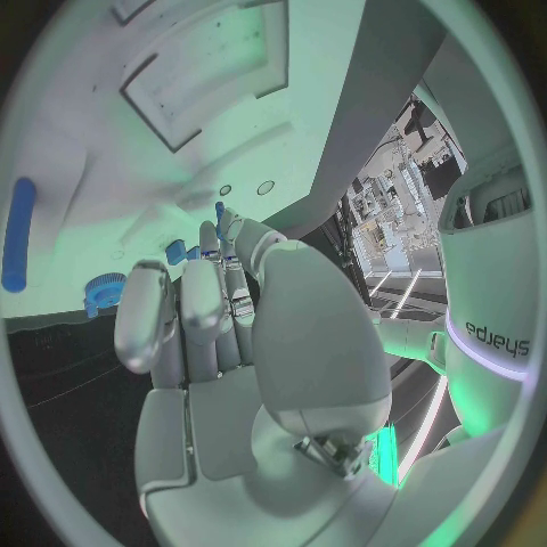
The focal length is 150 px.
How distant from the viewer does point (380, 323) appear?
1.310 ft

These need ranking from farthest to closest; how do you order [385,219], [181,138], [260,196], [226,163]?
[385,219] > [260,196] > [226,163] > [181,138]

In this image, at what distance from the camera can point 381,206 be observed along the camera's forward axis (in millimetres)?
2600

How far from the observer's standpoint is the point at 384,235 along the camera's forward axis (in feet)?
9.153

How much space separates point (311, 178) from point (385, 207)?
11.343 feet

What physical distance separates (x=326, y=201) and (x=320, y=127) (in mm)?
276

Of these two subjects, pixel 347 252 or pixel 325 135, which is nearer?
pixel 325 135

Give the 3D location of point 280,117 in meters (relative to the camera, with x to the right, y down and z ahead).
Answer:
(0.010, -0.096, 0.095)

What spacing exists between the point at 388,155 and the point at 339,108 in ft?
9.030

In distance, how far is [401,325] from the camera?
1.133 ft

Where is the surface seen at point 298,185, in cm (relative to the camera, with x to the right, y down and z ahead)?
(4.5, -10.6, 21.6)

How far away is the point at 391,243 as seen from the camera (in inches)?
109.26

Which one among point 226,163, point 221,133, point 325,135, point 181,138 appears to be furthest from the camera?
point 325,135

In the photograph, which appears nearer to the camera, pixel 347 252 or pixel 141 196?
pixel 141 196

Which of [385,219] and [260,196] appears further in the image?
[385,219]

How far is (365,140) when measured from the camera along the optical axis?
17.9 cm

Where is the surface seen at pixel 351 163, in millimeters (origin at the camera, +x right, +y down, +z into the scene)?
(156, -164, 236)

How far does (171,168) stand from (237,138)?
50mm

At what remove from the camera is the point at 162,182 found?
3.60 inches

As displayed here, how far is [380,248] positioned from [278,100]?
379.8cm

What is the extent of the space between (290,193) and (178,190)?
0.548 feet

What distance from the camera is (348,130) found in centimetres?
14.4

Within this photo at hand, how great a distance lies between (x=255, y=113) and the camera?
82mm
